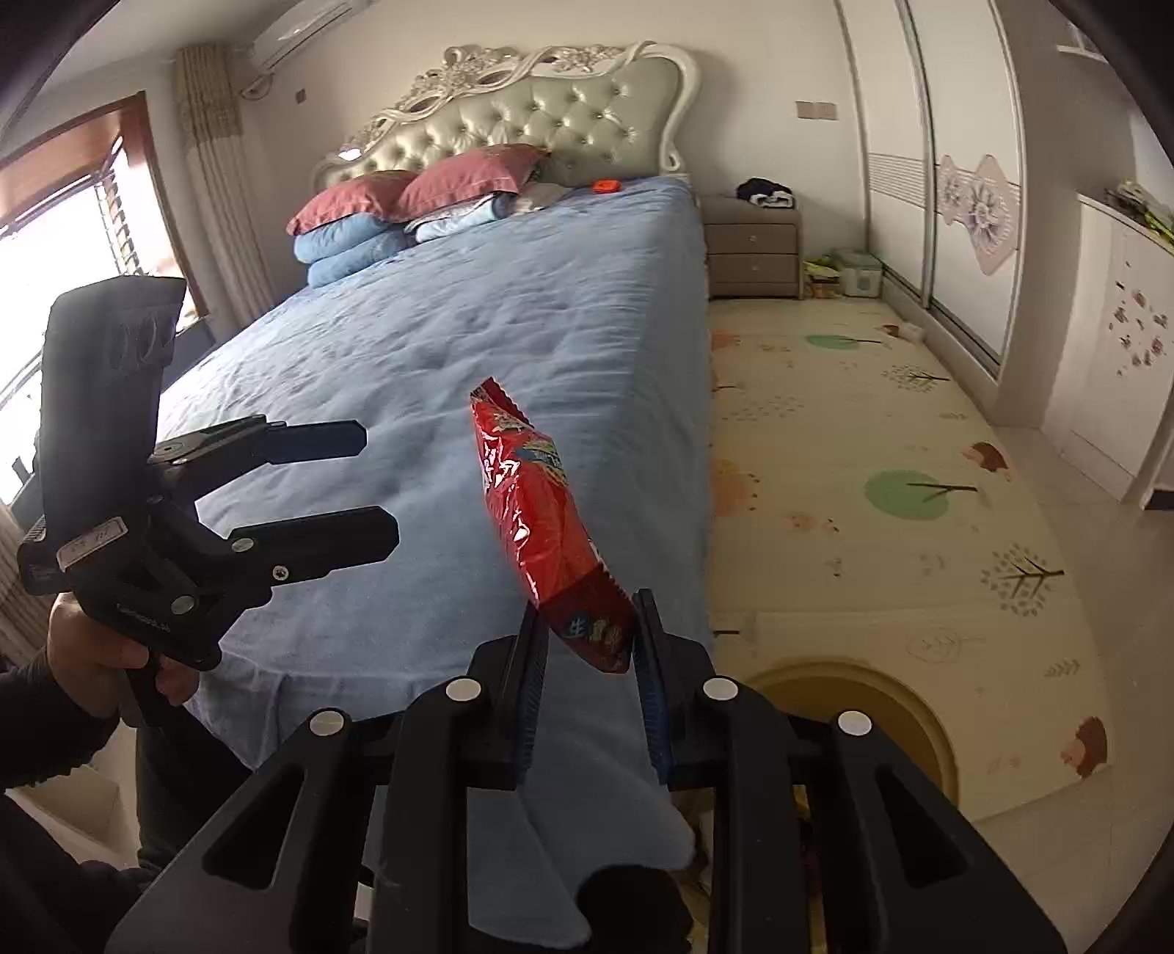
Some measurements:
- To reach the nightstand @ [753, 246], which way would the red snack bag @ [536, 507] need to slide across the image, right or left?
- right
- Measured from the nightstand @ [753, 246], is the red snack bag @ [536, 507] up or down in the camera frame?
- down
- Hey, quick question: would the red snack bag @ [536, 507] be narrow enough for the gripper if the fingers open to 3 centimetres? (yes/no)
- yes
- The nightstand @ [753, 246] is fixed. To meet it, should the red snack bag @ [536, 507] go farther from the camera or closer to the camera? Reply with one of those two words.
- farther
